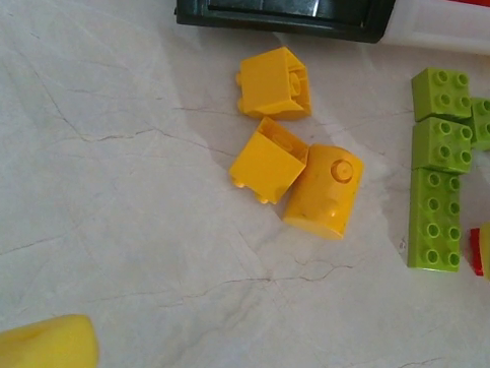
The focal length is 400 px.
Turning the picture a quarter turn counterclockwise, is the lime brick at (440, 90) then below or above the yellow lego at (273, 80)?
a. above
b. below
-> a
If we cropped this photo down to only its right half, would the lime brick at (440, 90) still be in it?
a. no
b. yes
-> b
